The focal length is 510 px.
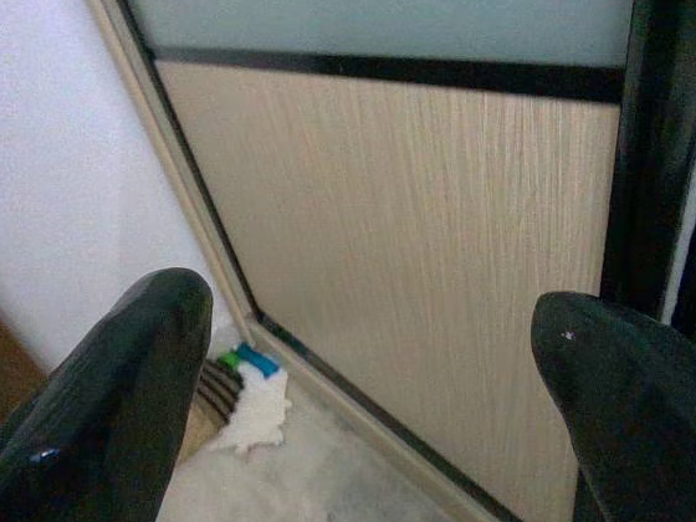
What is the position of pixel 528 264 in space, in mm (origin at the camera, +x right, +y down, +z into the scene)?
(139, 3, 391)

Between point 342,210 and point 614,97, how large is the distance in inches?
12.79

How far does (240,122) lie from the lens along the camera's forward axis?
0.649 meters

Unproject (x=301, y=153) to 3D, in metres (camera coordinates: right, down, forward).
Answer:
(-0.052, -0.120, 0.570)

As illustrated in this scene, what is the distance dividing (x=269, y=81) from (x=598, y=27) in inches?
13.92

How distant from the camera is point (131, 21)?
763 mm

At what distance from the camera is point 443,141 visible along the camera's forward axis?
394 millimetres

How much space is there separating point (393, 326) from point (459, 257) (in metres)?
0.190

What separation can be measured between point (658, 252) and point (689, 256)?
0.065 ft

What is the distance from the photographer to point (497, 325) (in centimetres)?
46.2

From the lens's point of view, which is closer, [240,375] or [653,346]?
[653,346]

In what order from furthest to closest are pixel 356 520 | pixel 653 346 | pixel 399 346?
pixel 356 520 > pixel 399 346 > pixel 653 346

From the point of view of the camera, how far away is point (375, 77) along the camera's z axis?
1.380ft

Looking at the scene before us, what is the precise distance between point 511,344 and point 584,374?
1.314 feet

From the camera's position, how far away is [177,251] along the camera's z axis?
1.014 meters

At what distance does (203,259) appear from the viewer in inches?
41.34

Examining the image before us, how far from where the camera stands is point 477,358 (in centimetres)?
51.5

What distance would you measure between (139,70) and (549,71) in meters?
0.702

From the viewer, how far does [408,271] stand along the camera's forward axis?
53.1 cm

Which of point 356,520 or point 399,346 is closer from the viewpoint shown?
point 399,346

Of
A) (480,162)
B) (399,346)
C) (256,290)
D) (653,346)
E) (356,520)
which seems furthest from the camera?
(256,290)

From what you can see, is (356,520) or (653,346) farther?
(356,520)

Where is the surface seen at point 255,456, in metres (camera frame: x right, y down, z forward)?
(-0.168, 0.356, 0.908)
